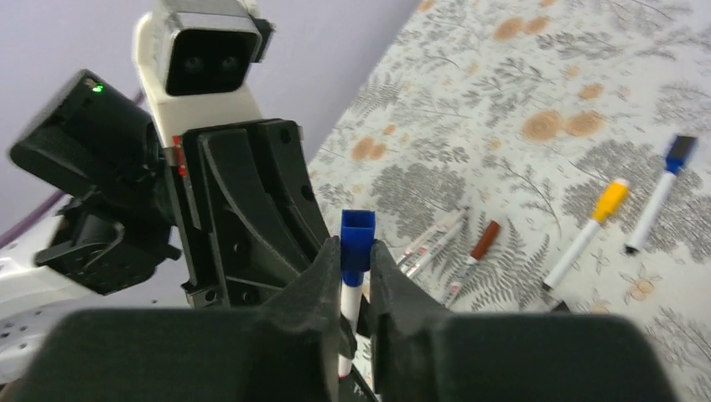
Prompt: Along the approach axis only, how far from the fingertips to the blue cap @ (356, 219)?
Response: 6 millimetres

